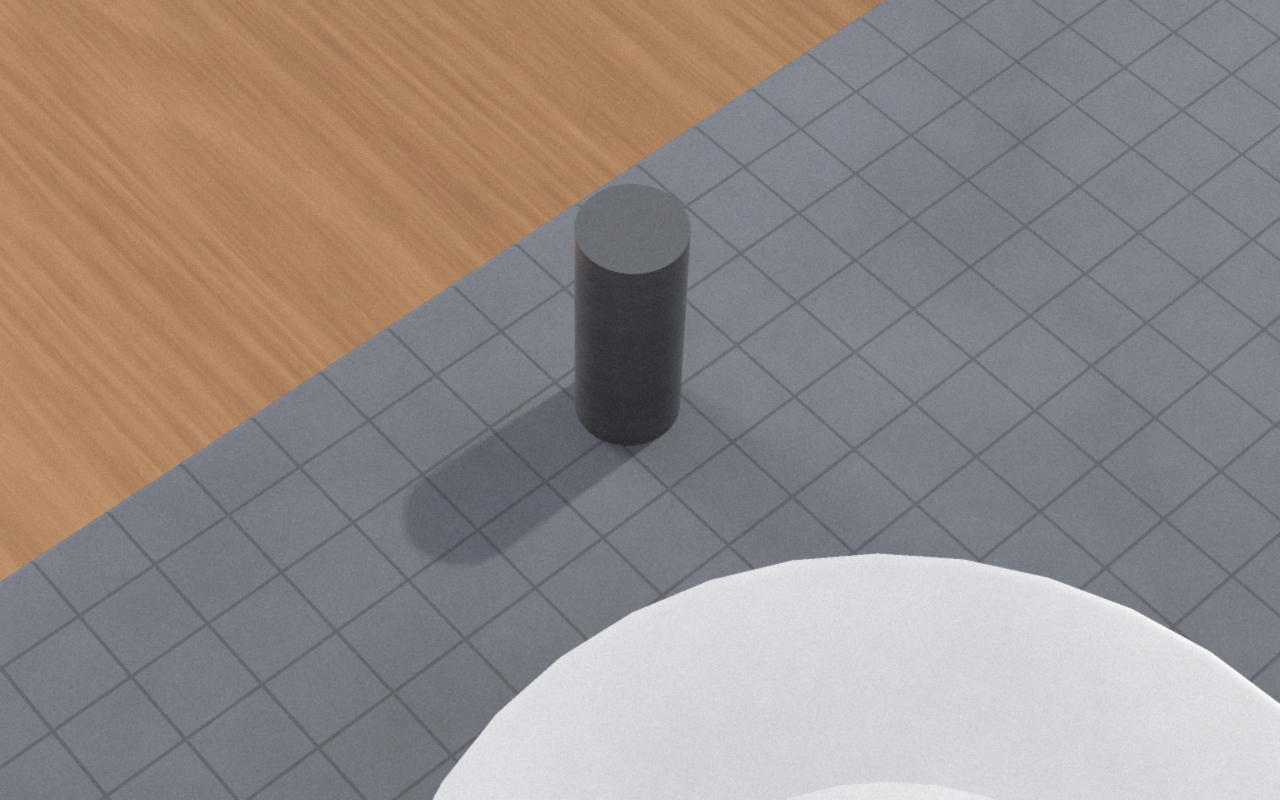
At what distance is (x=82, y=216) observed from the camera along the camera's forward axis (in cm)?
136.1

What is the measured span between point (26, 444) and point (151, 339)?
94 millimetres

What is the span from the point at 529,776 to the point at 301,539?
0.086 metres

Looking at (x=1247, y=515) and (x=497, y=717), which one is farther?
(x=1247, y=515)

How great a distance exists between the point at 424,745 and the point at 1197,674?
0.160 meters

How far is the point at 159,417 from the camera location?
127.9 centimetres

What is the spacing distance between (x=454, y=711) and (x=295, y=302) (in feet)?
2.829

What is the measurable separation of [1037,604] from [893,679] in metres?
0.034

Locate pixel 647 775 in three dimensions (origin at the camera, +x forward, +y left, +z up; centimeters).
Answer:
(47.0, -0.2, -7.6)

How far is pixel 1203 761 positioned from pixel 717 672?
0.327 ft

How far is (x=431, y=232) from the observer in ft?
4.462

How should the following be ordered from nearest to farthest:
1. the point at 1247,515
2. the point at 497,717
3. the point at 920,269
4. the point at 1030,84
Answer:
the point at 497,717 < the point at 1247,515 < the point at 920,269 < the point at 1030,84

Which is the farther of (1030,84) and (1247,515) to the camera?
(1030,84)

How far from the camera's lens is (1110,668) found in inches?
18.86

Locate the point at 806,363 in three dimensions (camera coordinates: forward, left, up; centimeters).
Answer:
(54.4, -3.9, 0.9)

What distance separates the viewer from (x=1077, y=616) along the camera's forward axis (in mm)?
483

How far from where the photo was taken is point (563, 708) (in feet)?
1.538

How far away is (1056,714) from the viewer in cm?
47.8

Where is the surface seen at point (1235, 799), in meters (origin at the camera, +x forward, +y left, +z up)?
(0.465, -0.119, -0.080)

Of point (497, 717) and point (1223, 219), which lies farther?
point (1223, 219)

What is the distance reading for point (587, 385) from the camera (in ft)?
1.697

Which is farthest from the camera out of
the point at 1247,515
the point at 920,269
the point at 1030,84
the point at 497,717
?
the point at 1030,84

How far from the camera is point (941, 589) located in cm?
48.6
